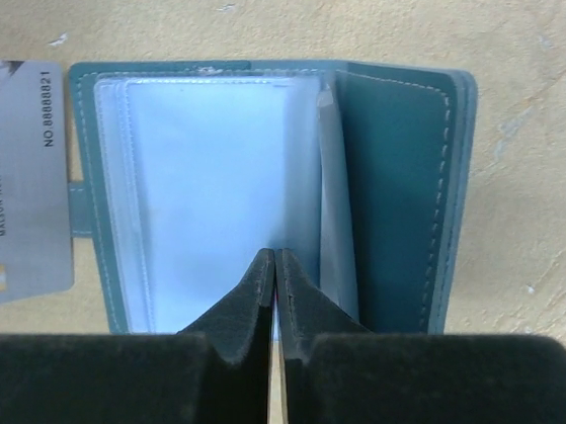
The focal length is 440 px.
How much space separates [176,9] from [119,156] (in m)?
0.051

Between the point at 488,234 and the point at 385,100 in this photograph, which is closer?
the point at 385,100

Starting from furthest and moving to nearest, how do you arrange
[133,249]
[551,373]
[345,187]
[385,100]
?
[133,249] > [345,187] > [385,100] > [551,373]

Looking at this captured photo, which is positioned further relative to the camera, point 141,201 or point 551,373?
point 141,201

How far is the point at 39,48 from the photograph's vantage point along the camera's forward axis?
0.140 metres

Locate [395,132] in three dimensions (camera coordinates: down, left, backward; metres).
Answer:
(-0.020, -0.028, -0.111)

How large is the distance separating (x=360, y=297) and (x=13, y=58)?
0.445ft

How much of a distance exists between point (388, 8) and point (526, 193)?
80mm

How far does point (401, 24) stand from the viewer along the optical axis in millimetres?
137

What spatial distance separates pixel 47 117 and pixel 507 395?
148mm

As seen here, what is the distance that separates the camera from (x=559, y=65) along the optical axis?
0.462 ft

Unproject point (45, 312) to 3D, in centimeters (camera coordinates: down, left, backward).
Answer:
(4.0, 9.5, -17.4)

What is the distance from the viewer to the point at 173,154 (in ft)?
0.479

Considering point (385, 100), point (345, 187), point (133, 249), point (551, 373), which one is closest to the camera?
point (551, 373)

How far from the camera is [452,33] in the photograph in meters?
0.138

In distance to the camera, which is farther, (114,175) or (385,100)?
(114,175)

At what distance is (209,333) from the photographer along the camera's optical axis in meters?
0.079

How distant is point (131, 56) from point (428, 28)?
0.095 meters

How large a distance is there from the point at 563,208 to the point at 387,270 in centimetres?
8.3

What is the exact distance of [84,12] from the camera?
136mm

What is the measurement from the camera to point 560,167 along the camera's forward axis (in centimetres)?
15.2

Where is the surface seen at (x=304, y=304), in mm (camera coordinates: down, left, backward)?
(20, -5, -95)

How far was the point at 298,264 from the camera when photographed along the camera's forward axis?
0.126 m
